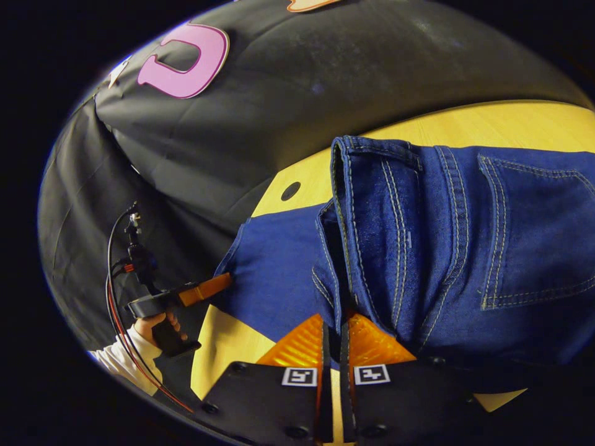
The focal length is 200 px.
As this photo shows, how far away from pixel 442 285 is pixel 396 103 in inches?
13.30

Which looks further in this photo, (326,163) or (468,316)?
(326,163)

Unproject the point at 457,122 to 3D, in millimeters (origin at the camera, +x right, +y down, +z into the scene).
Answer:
(237, -186, 197)

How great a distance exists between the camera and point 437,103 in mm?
222

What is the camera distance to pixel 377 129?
0.331 m

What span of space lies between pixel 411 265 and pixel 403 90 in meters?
0.326

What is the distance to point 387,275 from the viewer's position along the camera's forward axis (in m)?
0.096

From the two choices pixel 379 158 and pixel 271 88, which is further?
pixel 271 88

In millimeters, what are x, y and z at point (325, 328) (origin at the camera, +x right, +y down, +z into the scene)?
(14, 74, 107)

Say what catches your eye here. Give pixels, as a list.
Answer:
- jeans (496, 248)

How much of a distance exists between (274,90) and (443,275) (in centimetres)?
40.6

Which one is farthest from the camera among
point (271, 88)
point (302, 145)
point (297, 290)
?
point (302, 145)

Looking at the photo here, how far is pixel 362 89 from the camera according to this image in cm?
25.1

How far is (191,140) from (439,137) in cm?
56.1

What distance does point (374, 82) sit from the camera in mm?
230

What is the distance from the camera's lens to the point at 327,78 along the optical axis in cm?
25.3

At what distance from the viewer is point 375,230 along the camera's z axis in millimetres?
99

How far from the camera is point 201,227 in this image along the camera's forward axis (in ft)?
2.274
